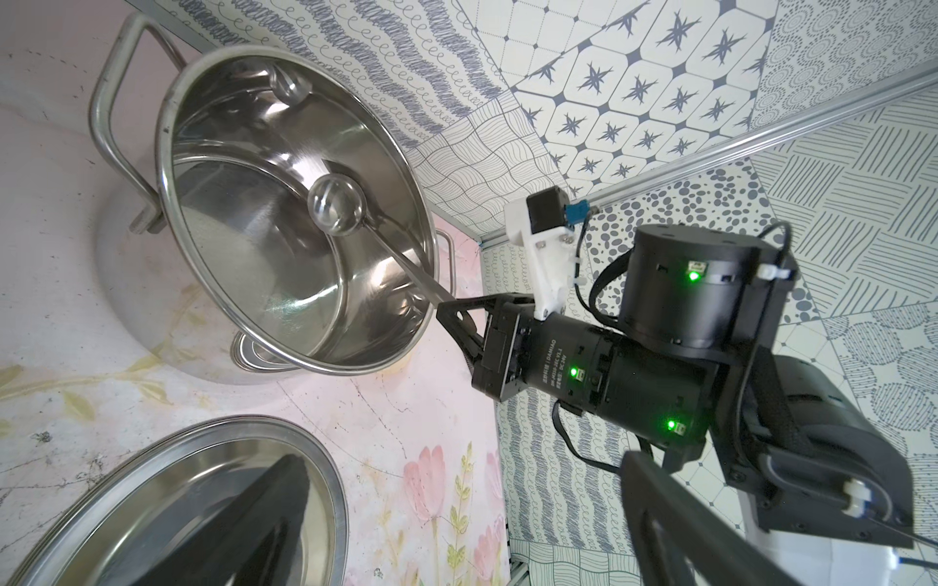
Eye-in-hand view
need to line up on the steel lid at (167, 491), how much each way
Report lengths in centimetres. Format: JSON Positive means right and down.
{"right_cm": -24.3, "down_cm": 17.7}
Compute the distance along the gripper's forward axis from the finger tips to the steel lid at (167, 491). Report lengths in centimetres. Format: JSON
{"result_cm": 10.8}
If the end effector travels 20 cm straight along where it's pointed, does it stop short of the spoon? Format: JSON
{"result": true}
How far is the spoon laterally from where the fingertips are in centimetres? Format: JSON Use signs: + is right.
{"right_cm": -16.3}
